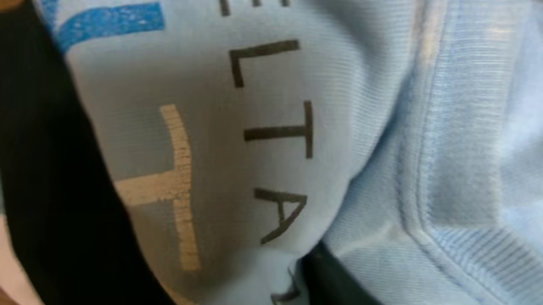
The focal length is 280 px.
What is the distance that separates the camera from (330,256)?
0.077 metres

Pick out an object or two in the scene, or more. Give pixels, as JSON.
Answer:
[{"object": "light blue short-sleeved shirt", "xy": [365, 127]}, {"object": "black garment", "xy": [51, 211]}]
